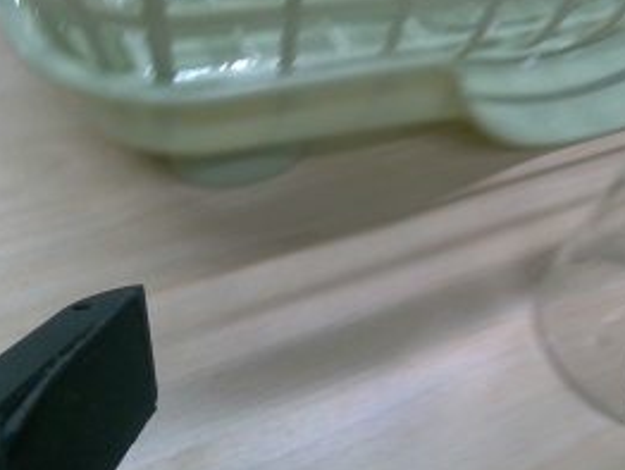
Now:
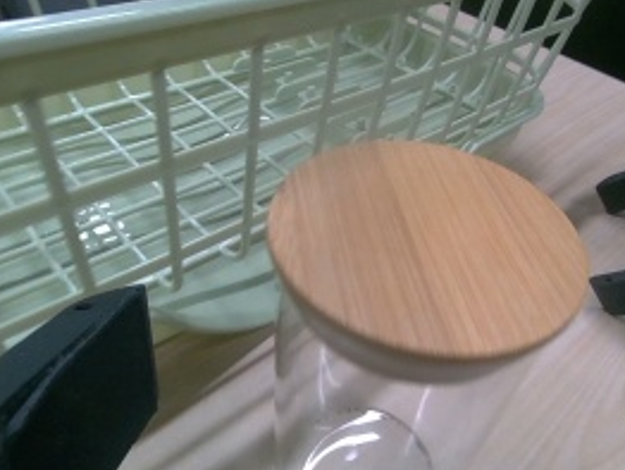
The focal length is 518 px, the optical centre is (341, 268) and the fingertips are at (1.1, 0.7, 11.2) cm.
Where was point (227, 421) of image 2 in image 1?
[477, 235]
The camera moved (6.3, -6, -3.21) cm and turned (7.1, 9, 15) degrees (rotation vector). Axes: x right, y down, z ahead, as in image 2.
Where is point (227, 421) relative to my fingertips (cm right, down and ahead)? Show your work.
In image 1: (477, 235)
Lens distortion: small
With the camera's turn undone = (477, 235) rotated by (-7.1, -9, -15) degrees = (389, 276)
Parallax in x = 389 - 227 = 162 px
Pixels from centre = 389 - 341 = 48 px
Depth = (focal length * move right - pixels from centre * move ahead) / parallax = (518 * 6.3 - 48 * (-3.21)) / 162 = (3263.4 - (-154.08)) / 162 = 3417.48 / 162 = 21.1 cm
Right of the camera = (x - centre x) * depth / focal length = (227 - 341) * 21.1 / 518 = -4.6 cm
Down from the camera = (y - centre y) * depth / focal length = (421 - 268) * 21.1 / 518 = 6.2 cm
From the fingertips = (right, down, depth) - fingertips = (-4.6, 6.2, 21.1) - (1.1, 0.7, 11.2) = (-5.7, 5.5, 9.9) cm
Between the fingers? no
